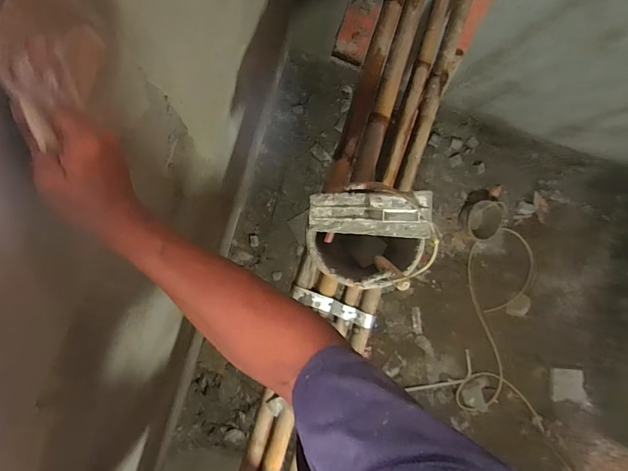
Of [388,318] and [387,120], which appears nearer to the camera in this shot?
[387,120]

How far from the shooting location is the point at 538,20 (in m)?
1.509

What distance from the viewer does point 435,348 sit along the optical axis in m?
2.444

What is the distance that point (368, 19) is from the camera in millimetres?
1026

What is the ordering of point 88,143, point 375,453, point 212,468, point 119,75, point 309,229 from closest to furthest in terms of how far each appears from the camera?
point 375,453 → point 88,143 → point 119,75 → point 309,229 → point 212,468

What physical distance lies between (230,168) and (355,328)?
1037 millimetres

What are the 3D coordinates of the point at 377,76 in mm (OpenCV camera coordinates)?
(175, -438, 1041)

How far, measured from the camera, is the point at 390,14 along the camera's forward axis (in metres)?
1.023

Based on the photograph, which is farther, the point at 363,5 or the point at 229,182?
the point at 229,182

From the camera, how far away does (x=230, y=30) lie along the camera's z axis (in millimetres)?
838

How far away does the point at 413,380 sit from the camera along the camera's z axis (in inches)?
97.24

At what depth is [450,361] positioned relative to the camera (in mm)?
2421

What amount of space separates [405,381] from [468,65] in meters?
1.849

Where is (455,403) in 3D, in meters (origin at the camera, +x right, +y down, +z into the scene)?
(0.878, 1.040, 2.426)

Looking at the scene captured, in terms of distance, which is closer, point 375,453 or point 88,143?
point 375,453

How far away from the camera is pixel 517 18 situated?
147.9 centimetres

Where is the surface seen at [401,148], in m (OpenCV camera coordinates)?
(0.240, -0.240, 1.047)

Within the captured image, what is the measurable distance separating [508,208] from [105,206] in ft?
8.304

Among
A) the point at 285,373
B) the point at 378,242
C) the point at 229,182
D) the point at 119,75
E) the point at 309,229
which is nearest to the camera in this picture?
the point at 285,373

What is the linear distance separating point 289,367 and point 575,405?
2.620 m

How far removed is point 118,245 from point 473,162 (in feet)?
7.946

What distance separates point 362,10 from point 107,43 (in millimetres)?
837

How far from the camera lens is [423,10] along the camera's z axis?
1.056 metres
